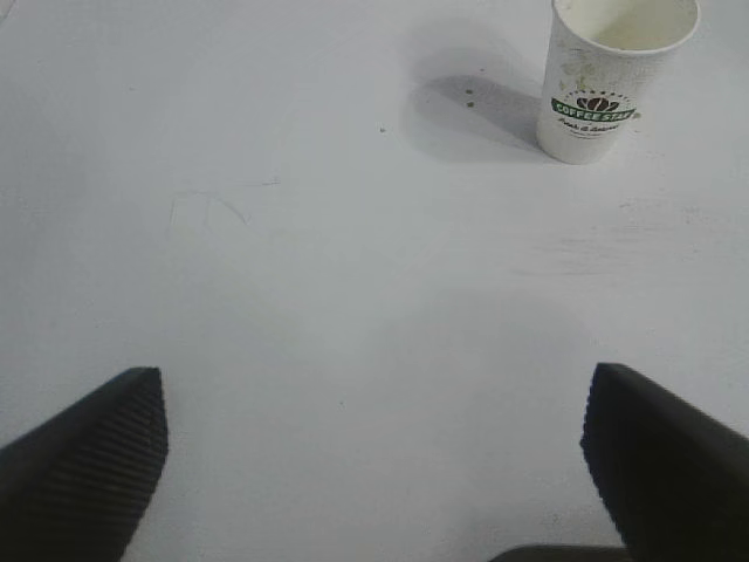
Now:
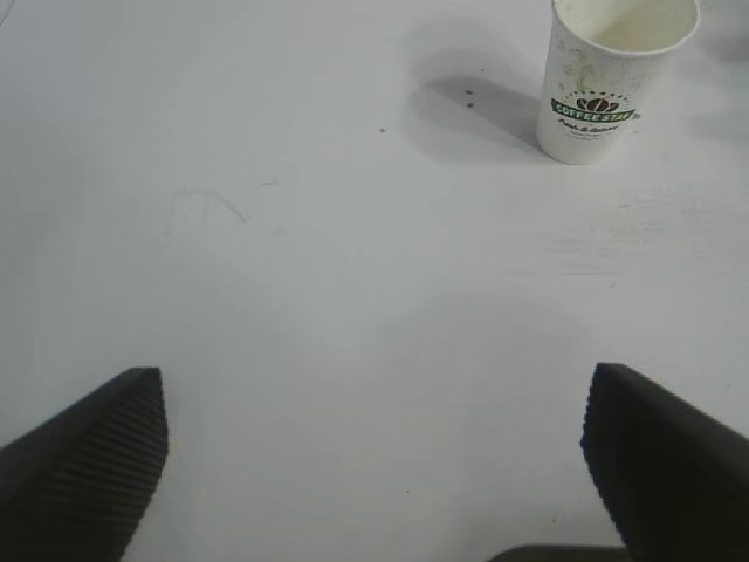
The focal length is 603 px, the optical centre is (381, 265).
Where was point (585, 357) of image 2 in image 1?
[585, 358]
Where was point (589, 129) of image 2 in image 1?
[589, 128]
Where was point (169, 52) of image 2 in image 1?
[169, 52]
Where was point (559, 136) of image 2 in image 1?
[560, 135]
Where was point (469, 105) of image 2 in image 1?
[470, 105]
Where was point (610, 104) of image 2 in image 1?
[610, 104]
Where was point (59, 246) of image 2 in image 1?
[59, 246]
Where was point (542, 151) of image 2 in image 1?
[542, 150]
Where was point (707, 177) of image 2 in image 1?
[708, 176]
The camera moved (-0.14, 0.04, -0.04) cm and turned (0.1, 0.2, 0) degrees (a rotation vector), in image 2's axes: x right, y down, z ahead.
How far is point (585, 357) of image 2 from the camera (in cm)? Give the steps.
In image 1: (585, 358)
Lens distortion: small
With the camera's turn undone = (585, 358) rotated by (-0.1, -0.2, 0) degrees = (583, 359)
Shift in x = 583 - 585 = -2 px, too small to triangulate
Estimated depth ~ 38.8 cm
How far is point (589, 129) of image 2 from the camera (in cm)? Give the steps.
In image 1: (589, 128)
Lens distortion: small
With the camera's turn undone = (589, 128) rotated by (-0.1, -0.2, 0) degrees = (587, 129)
Shift in x = 587 - 589 = -2 px, too small to triangulate
Estimated depth ~ 43.2 cm
